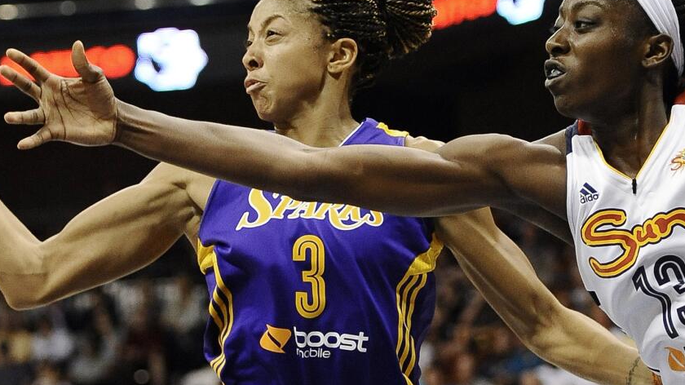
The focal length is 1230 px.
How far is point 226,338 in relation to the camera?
3.36 metres

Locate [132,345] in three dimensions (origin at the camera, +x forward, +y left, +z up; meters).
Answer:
(12.86, 2.20, -1.60)

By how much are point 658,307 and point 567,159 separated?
0.42 meters

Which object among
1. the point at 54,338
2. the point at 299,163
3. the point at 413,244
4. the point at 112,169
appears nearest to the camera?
the point at 299,163

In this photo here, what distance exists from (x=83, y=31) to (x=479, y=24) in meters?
4.97

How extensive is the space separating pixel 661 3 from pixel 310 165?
0.90 metres

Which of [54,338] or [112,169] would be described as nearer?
[54,338]

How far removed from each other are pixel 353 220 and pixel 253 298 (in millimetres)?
348

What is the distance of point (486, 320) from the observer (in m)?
10.2

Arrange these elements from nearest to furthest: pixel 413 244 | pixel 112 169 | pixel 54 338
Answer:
pixel 413 244
pixel 54 338
pixel 112 169

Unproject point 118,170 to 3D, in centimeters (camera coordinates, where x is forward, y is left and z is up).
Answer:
(1830, 333, 32)

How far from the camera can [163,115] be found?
2.71 meters

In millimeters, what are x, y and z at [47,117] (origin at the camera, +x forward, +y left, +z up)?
(2648, 635, 161)

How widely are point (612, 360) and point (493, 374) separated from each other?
19.3ft

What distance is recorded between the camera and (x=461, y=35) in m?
14.1

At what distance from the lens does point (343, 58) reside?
375 cm

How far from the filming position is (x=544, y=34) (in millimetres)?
13947

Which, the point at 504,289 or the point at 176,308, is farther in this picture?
the point at 176,308

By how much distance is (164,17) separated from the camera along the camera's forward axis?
15010 mm

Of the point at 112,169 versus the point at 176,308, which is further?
the point at 112,169

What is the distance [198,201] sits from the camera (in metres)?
3.59

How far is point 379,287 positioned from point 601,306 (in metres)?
0.65

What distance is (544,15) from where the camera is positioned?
1282 centimetres
